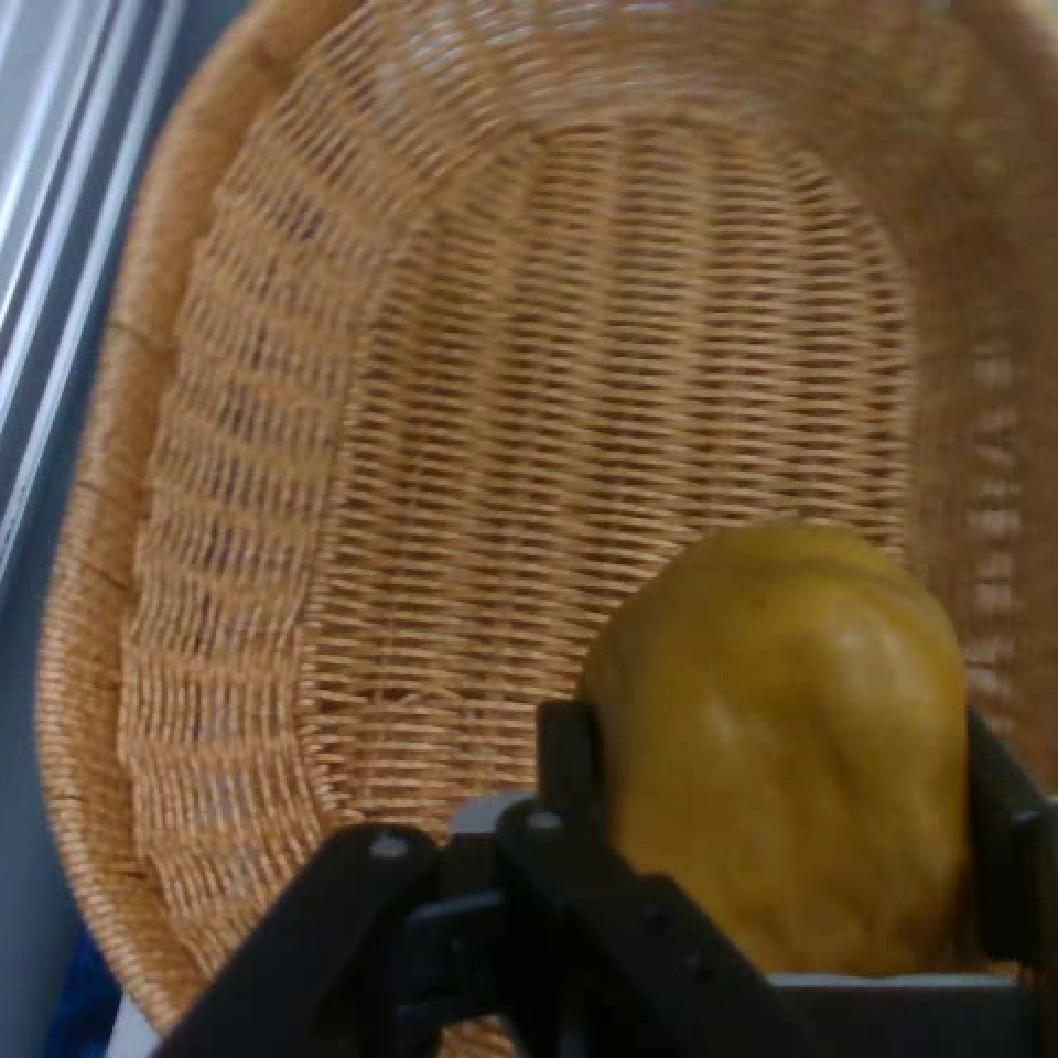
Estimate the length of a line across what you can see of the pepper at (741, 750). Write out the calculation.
Actual size ≈ 4.1 cm
Edge pixels: (605, 752), (967, 747)
Apparent size = √((967 - 605)² + (752 - 747)²) = 362 px
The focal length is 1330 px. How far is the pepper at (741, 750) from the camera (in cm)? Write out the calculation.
Distance = focal length × actual size / apparent size = 1330 × 4.1 / 362 = 15.1 cm
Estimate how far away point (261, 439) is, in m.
0.406
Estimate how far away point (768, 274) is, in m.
0.409
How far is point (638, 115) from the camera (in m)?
0.431
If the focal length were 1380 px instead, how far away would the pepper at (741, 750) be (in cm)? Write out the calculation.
Distance = focal length × actual size / apparent size = 1380 × 4.1 / 362 = 15.6 cm
